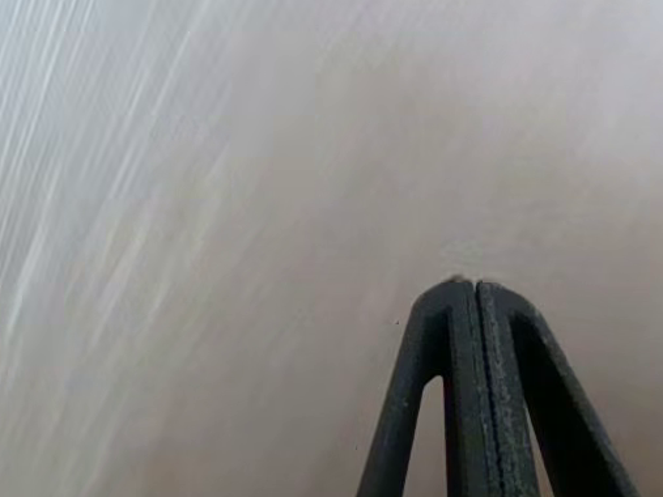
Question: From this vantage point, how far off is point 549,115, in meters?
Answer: 0.295m

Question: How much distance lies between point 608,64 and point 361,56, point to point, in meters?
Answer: 0.096m

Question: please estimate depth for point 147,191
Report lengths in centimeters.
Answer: 24.7cm

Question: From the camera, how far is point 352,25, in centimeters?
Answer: 26.3cm

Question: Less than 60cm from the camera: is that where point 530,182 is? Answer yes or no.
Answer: yes

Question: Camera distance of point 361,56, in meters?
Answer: 0.266m

